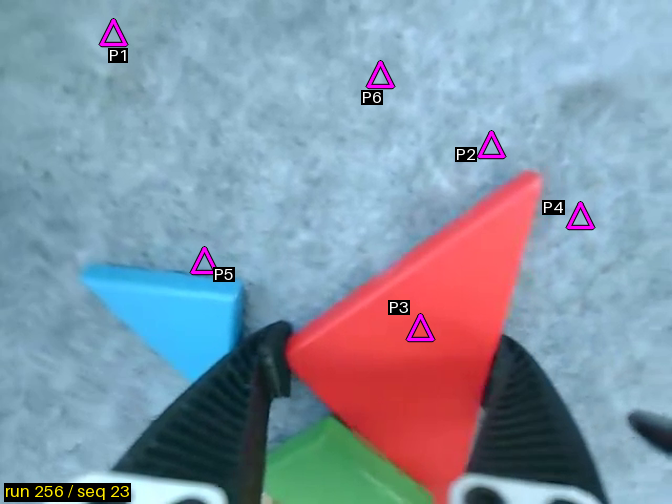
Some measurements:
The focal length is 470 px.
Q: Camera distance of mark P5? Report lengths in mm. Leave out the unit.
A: 109
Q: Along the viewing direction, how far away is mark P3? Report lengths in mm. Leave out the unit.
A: 102
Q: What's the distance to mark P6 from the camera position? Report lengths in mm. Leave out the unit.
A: 92
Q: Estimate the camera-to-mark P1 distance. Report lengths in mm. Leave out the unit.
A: 91
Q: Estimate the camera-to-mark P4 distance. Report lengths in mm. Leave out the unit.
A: 102
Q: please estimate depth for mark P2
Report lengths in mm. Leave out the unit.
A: 97
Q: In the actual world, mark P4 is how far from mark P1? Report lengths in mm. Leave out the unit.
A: 101
